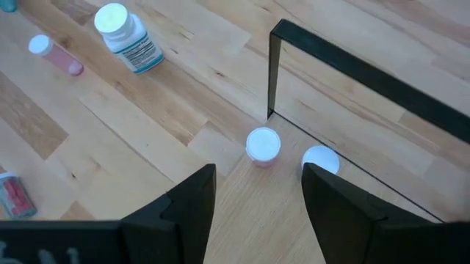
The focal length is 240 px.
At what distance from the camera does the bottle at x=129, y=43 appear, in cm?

27.9 cm

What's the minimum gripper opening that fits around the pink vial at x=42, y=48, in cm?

2.4 cm

